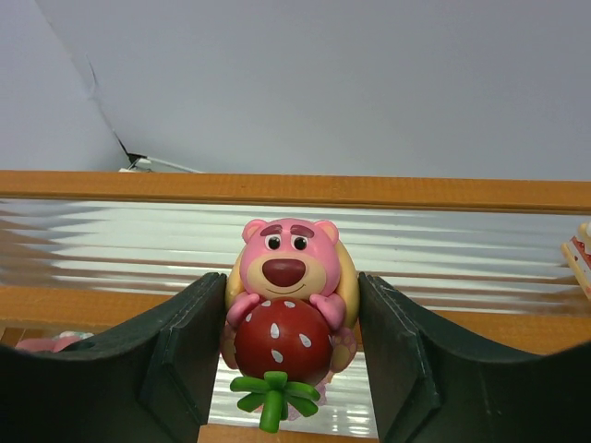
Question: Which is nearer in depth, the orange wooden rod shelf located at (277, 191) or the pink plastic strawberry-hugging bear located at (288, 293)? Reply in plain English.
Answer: The pink plastic strawberry-hugging bear is nearer.

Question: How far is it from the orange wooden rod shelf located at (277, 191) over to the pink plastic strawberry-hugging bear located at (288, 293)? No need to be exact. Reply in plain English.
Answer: Around 10 cm.

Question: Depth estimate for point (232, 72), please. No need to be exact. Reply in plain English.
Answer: Roughly 45 cm from the viewpoint.

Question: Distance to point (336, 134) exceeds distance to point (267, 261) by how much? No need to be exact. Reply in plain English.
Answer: About 34 cm.

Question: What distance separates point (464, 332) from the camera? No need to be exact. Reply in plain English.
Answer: It's 8 cm away.

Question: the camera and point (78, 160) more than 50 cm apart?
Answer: yes

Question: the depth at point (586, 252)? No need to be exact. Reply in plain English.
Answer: Somewhere near 17 cm.

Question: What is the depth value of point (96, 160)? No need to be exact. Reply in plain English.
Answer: Around 64 cm.

